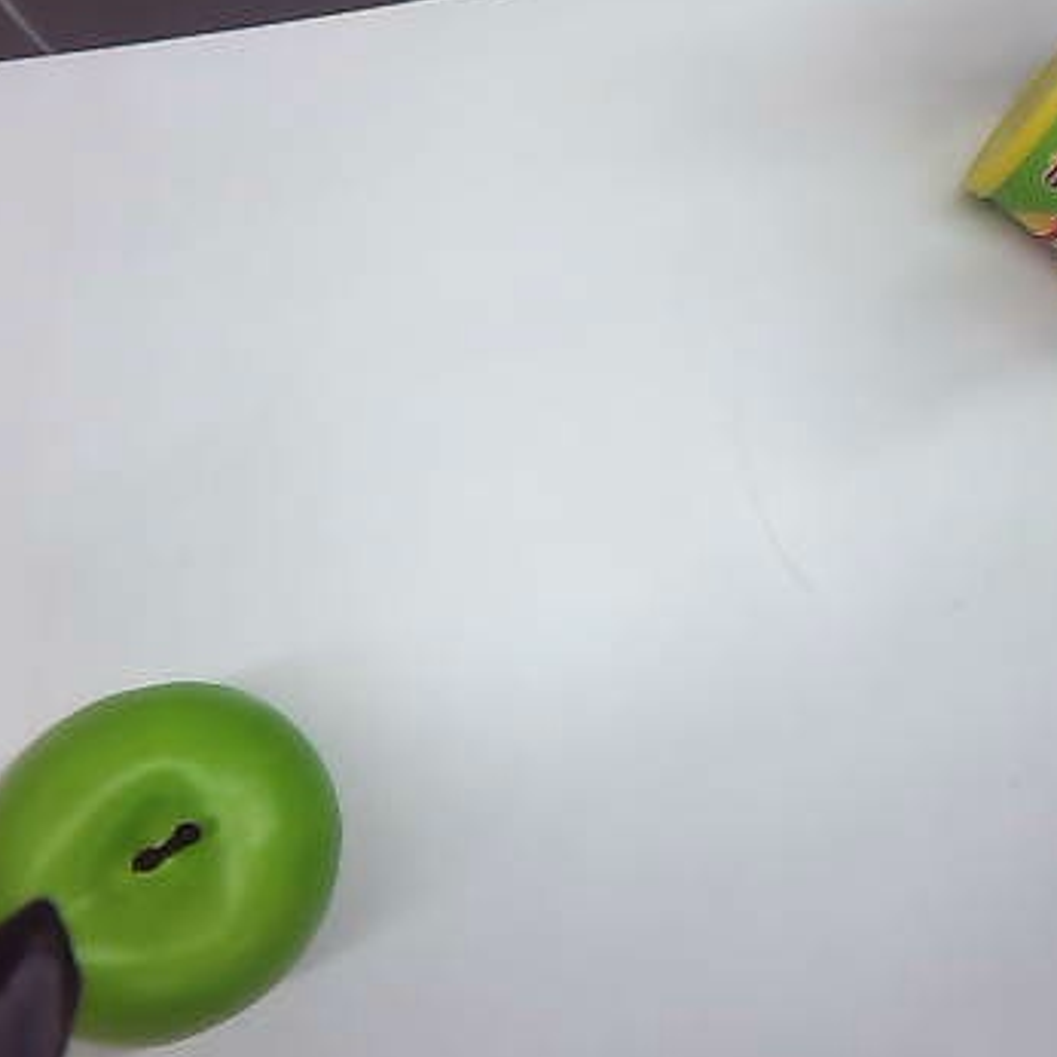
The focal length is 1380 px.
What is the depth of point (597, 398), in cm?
44.7
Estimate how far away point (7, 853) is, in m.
0.299
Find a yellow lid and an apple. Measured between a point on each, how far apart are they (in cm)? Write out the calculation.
Yellow lid: at (1052, 90), depth ≈ 47.1 cm
Apple: at (169, 817), depth ≈ 30.9 cm
Offset across the image ≈ 30.6 cm
Depth offset = 47.1 - 30.9 = 16.2 cm
Total distance = √(offset across the image² + depth offset²) = √(30.6² + 16.2²) = 34.6 cm
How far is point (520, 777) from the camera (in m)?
0.399
